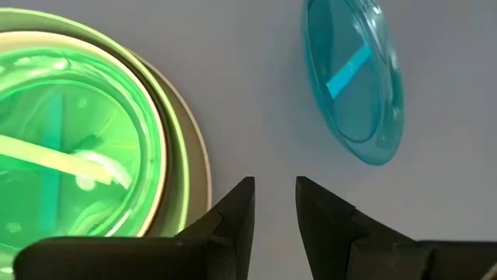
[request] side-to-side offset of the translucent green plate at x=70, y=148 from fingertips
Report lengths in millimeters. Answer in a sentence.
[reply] The TCP must translate sideways to align with the translucent green plate at x=70, y=148, by 147 millimeters left.
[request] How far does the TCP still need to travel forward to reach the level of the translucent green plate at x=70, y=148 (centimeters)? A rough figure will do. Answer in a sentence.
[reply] The axial distance from the jaws to the translucent green plate at x=70, y=148 is 8 centimeters.
